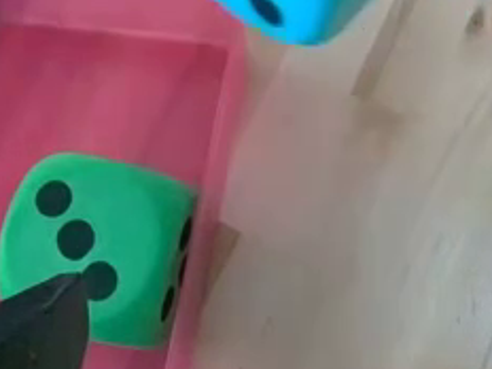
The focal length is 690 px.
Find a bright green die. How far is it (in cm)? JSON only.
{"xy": [98, 215], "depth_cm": 30.3}
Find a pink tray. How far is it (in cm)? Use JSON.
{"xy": [56, 56], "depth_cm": 41.7}
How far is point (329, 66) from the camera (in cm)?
39.5
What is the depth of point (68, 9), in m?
0.402
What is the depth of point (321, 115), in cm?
38.8
